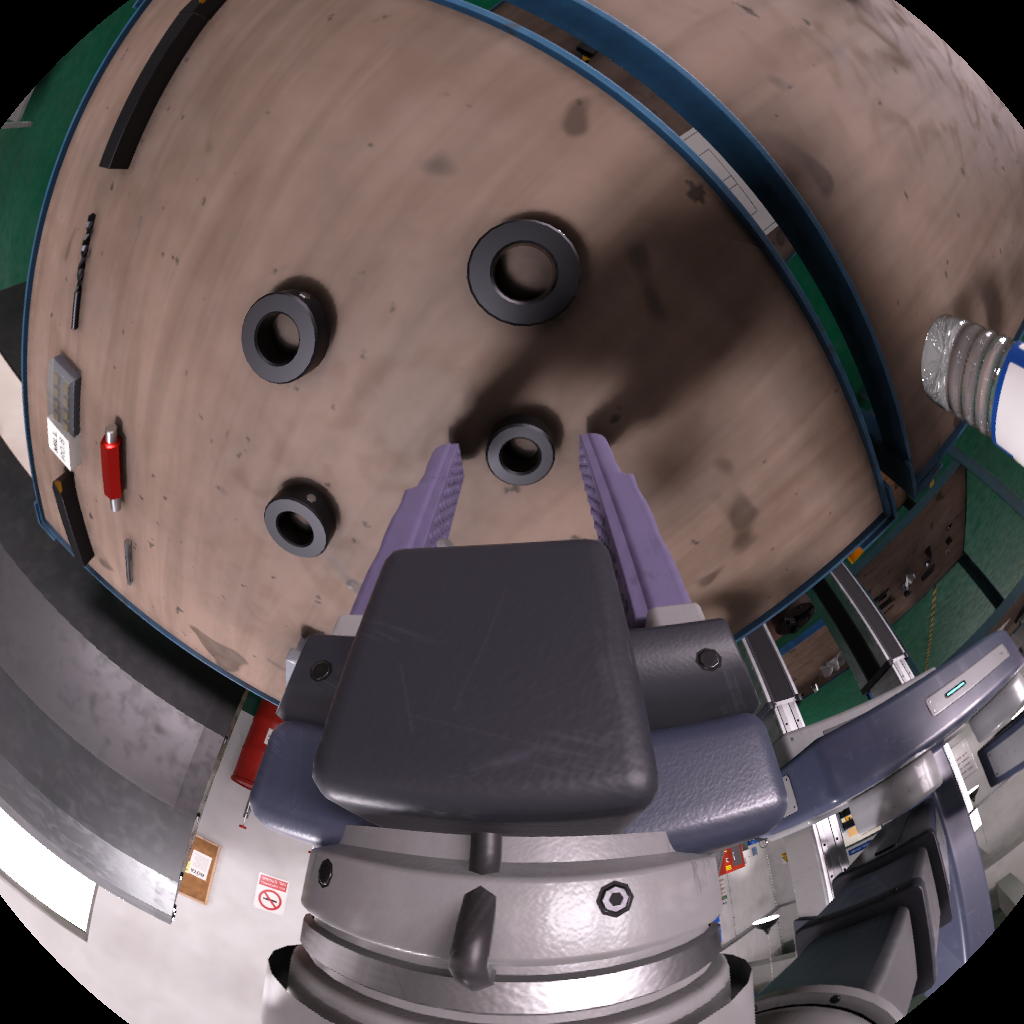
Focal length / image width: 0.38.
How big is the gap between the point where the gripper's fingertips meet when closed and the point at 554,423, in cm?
2.2

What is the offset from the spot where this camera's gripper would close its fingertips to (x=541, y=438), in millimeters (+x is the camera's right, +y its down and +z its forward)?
(9, -6, -8)

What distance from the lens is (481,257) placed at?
117mm

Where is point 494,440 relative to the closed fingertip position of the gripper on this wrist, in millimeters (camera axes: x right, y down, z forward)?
(-11, -5, -8)

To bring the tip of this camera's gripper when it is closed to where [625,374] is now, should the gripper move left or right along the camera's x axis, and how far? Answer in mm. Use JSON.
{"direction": "right", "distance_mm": 46}

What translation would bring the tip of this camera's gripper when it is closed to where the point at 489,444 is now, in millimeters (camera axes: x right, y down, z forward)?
(-13, -4, -6)

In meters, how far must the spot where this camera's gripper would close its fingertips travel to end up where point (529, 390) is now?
0.029

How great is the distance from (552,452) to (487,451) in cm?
2.8

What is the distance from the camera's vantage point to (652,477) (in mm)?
183

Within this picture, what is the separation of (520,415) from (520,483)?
30mm

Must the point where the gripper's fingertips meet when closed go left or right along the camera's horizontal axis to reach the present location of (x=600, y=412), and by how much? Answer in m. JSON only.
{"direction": "right", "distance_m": 0.036}

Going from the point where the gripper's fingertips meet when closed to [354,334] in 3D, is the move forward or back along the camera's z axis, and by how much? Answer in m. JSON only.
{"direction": "back", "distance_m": 0.021}

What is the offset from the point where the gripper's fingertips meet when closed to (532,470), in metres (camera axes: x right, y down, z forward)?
(0.005, 0.007, 0.001)

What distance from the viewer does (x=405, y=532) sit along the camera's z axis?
110mm

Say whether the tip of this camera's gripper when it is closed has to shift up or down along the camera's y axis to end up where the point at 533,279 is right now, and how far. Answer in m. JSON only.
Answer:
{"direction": "up", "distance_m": 0.067}

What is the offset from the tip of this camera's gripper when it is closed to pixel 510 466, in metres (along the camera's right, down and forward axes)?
(-0.004, 0.004, 0.004)

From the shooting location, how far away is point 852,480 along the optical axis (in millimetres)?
178

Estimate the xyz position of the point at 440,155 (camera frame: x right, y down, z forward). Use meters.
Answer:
(-0.028, -0.139, 0.103)

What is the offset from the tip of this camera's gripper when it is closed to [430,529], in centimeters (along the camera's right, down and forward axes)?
(-2.8, 3.0, -5.3)

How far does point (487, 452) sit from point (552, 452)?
2.8 cm
